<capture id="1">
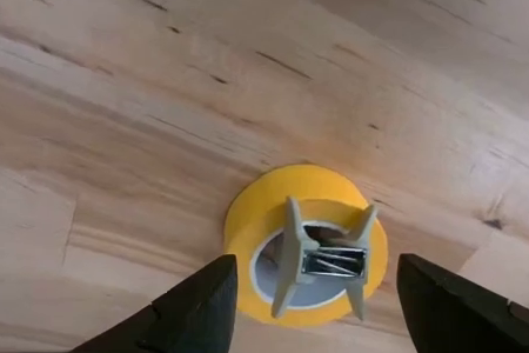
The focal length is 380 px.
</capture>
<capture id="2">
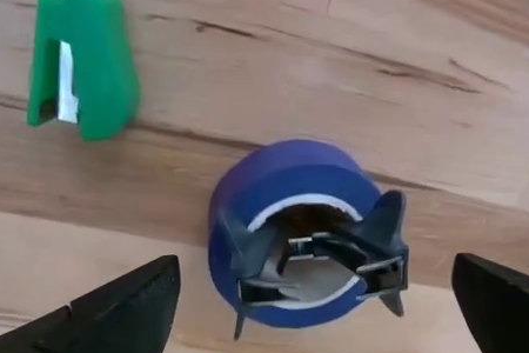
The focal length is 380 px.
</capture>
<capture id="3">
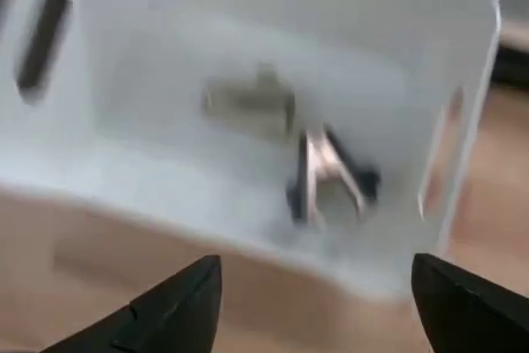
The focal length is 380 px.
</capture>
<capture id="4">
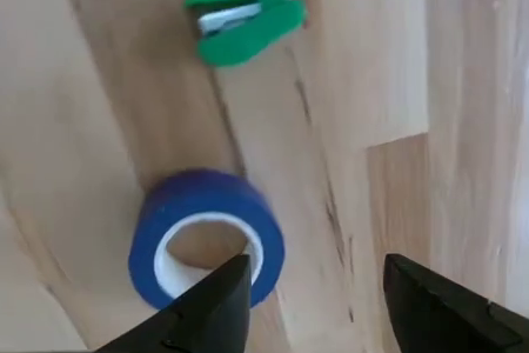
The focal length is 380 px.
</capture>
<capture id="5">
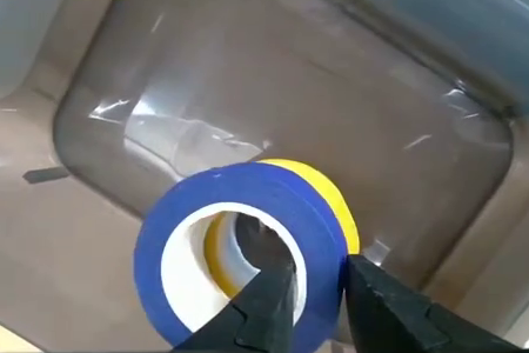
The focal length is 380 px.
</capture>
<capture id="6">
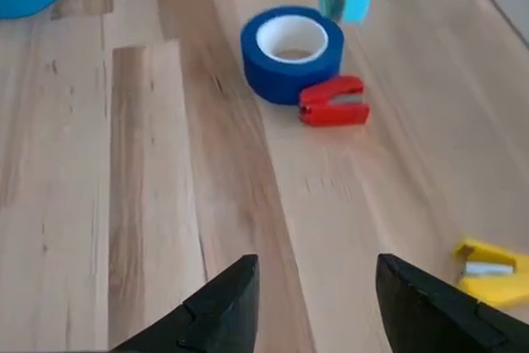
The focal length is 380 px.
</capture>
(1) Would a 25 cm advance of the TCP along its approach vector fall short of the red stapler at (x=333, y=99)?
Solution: nope
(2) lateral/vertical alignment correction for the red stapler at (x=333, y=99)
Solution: right 1.4 cm and up 3.5 cm
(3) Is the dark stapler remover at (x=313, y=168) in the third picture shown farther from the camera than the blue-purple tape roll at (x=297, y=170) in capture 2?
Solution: yep
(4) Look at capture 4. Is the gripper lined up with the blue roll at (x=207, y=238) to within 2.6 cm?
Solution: nope
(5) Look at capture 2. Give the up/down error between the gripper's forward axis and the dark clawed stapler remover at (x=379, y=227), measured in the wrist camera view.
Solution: up 1.1 cm
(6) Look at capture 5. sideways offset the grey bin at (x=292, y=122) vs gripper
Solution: left 0.9 cm
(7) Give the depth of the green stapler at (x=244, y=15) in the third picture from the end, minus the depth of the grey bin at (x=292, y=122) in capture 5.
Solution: -2.6 cm
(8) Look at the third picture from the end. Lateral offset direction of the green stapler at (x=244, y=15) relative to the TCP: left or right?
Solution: left
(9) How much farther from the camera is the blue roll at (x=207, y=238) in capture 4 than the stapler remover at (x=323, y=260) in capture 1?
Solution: 5.2 cm
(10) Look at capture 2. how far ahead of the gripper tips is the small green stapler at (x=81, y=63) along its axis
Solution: about 0.6 cm
